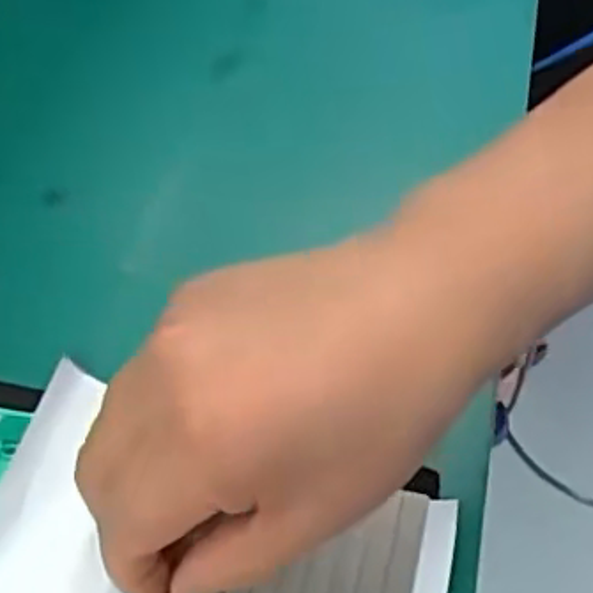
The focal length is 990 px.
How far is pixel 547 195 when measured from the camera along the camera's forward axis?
0.259 metres

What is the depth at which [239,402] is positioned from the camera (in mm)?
238

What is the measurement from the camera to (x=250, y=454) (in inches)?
9.43

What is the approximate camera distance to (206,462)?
239 mm

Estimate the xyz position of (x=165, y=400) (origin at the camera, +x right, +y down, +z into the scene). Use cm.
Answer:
(-3.1, 2.5, 23.9)

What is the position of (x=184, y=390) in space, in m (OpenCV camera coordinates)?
(-0.027, 0.023, 0.238)

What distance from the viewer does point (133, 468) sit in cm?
25.0

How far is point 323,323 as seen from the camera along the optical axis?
0.242 metres

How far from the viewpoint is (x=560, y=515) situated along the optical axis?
1.120 metres

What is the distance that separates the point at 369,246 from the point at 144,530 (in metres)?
0.093

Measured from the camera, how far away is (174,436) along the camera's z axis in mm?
238

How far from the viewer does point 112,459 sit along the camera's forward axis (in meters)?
0.262

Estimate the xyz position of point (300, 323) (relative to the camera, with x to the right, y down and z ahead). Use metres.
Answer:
(0.001, 0.007, 0.244)
